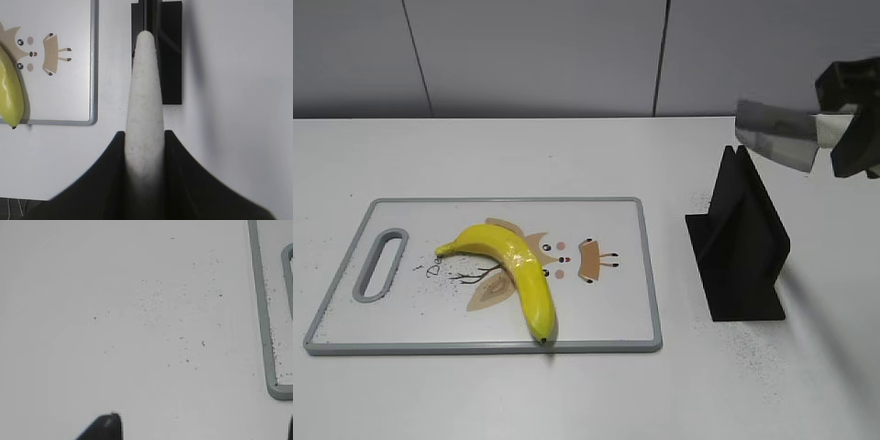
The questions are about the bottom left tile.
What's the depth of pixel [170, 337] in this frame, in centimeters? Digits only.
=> 41.0
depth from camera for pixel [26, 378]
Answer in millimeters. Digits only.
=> 409
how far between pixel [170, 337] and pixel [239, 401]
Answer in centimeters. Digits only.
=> 8.8
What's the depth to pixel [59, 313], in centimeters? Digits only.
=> 44.9
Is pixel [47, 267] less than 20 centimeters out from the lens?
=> No.
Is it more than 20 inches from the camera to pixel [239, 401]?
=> No.
